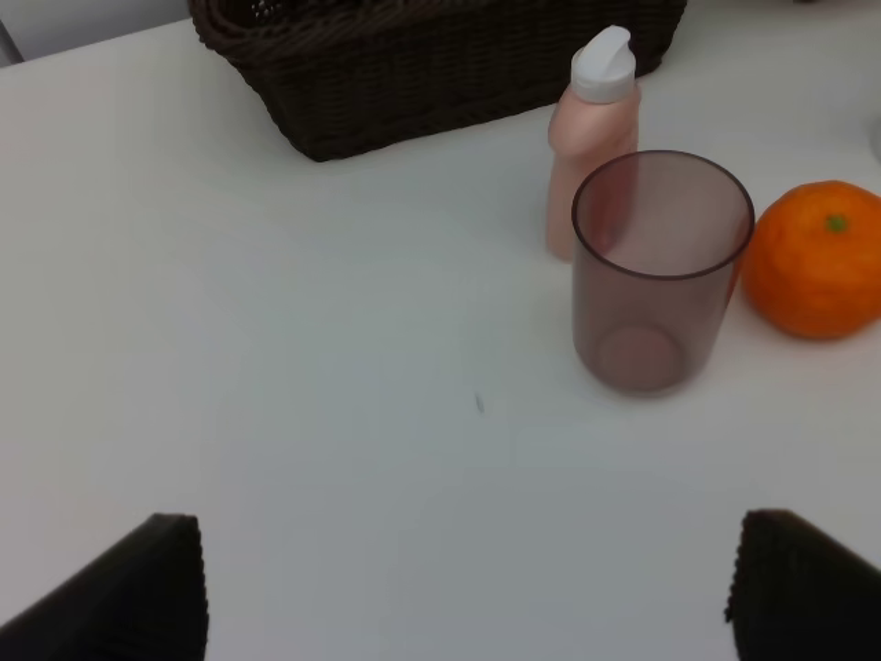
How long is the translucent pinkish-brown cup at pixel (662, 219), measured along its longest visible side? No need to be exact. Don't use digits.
Four inches
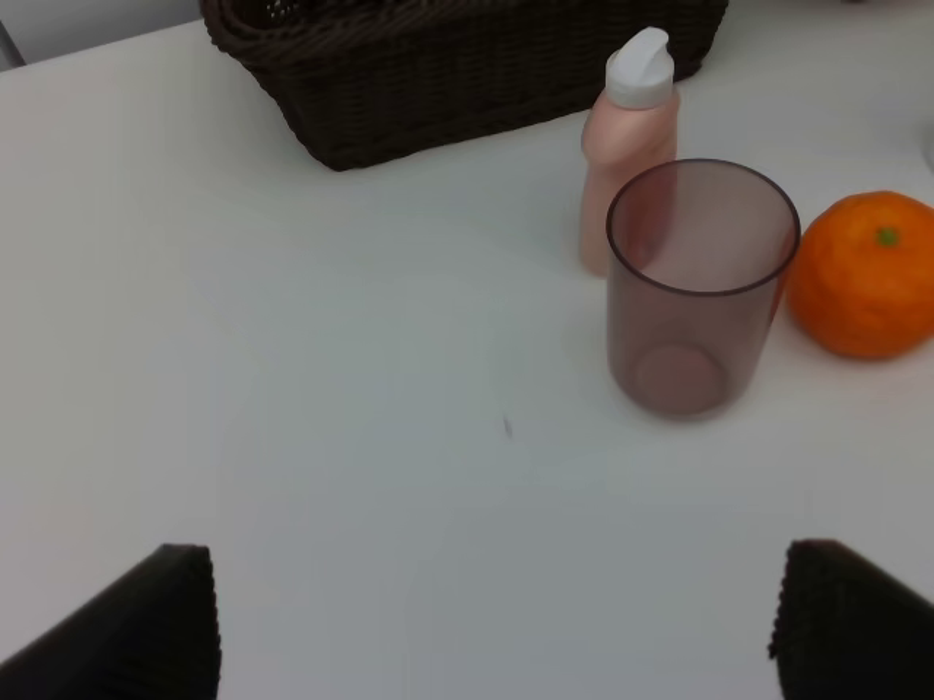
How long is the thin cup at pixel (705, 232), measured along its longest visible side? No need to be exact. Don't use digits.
Four inches
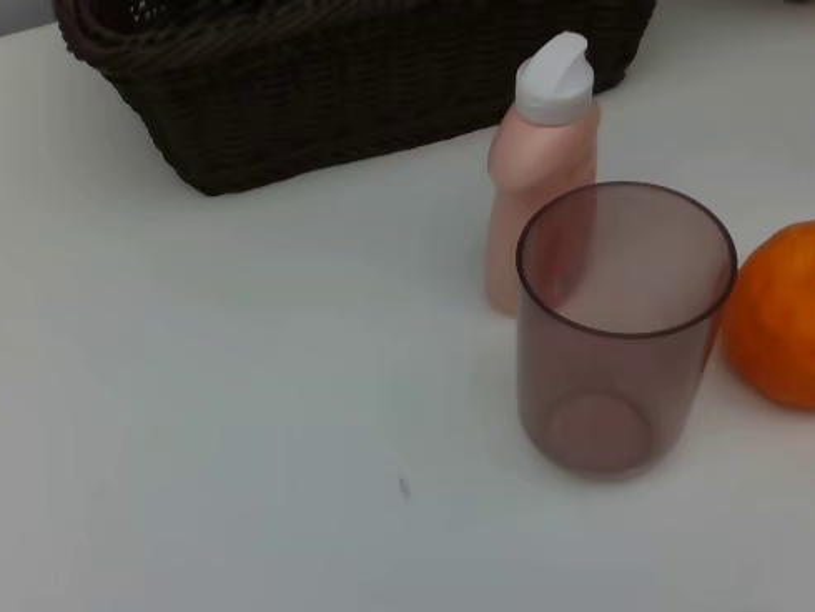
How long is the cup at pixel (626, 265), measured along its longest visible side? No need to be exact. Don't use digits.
Four inches
